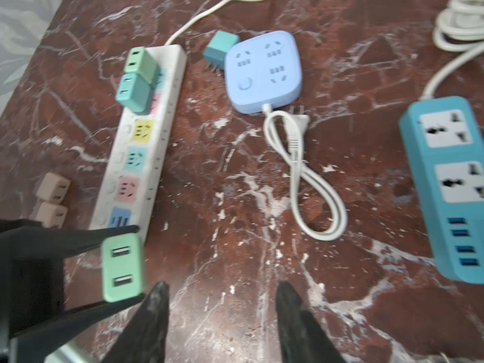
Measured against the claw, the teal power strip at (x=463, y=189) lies right.
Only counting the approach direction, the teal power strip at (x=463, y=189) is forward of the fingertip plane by twelve centimetres.
